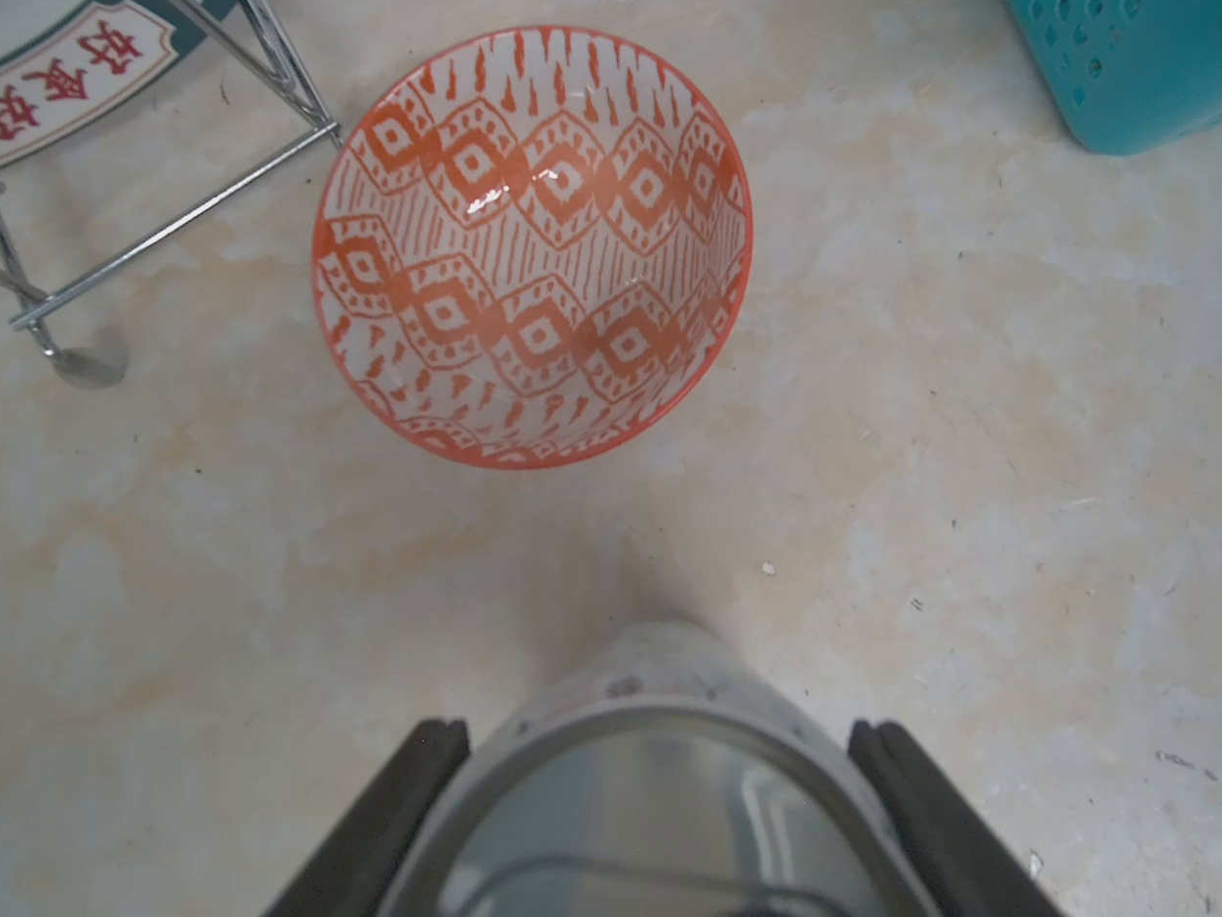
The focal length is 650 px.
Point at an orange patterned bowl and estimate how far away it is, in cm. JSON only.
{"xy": [535, 213], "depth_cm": 21.3}
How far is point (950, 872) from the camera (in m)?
0.063
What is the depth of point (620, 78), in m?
0.182
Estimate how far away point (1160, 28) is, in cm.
15.8
